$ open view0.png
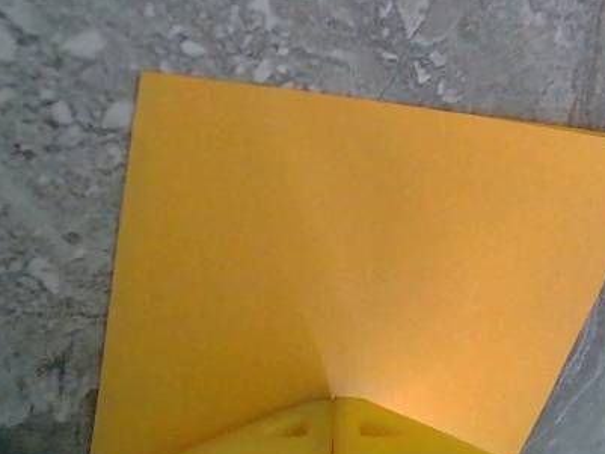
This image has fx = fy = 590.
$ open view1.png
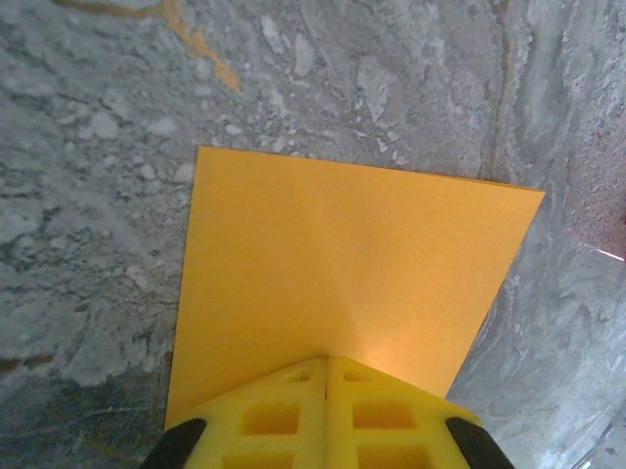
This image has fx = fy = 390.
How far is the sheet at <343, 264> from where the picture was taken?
80 millimetres
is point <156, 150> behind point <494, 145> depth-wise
nope
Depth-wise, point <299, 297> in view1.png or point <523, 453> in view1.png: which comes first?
point <299, 297> in view1.png
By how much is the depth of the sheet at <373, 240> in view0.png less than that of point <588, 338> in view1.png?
165 millimetres
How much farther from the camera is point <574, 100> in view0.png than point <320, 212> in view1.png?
23 millimetres
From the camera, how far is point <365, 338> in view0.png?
88 millimetres
